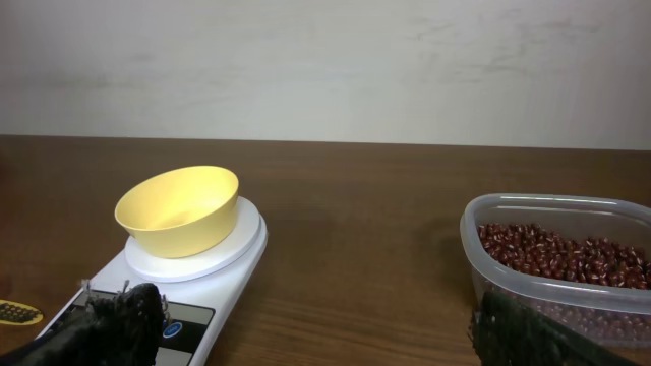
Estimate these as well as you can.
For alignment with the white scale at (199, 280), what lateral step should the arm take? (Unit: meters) 0.118 m to the left, roughly.
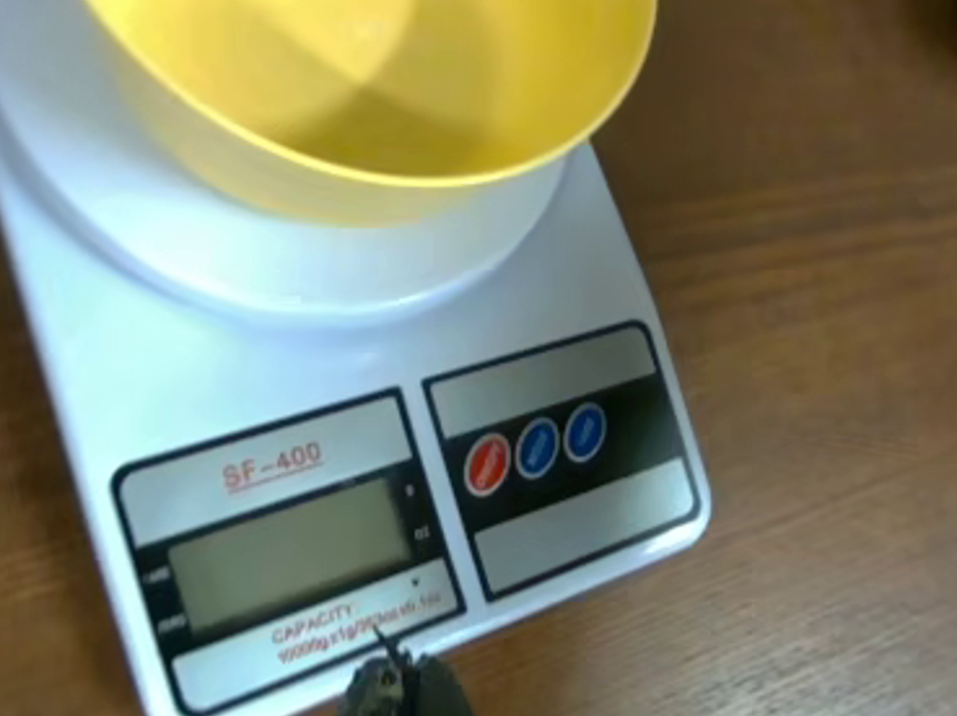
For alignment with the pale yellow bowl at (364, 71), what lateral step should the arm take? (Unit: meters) 0.013 m to the left, roughly.
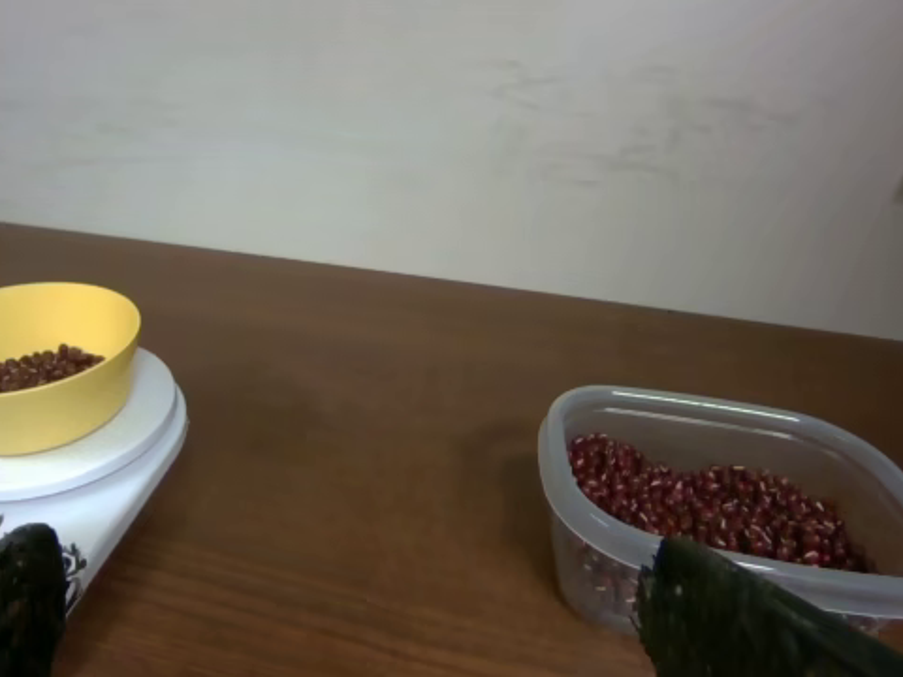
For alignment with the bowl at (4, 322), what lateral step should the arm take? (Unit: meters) 0.214 m to the left, roughly.
